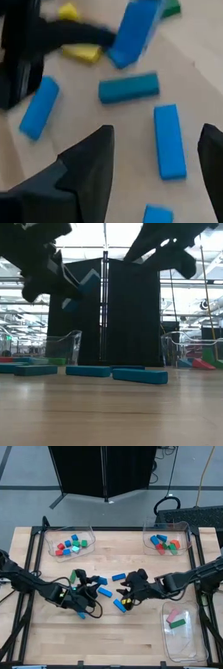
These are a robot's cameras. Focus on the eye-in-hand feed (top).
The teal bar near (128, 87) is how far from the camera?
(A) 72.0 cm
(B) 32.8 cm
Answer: B
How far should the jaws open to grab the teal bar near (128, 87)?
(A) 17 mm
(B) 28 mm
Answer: B
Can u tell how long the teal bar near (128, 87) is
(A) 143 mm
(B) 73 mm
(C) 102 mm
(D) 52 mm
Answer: B
